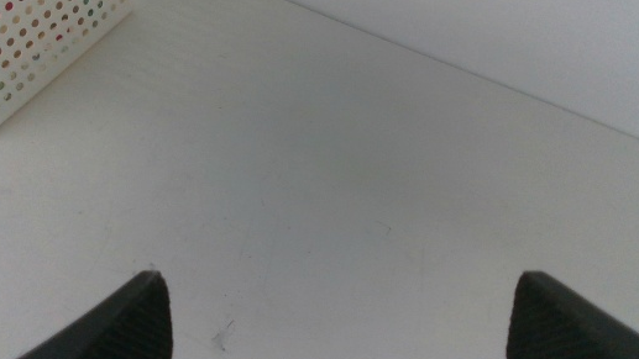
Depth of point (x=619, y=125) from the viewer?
It's 55.0cm away.
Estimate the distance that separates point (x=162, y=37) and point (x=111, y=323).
About 57.6cm, straight-line.
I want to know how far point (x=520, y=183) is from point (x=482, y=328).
My estimate is 14.5cm.
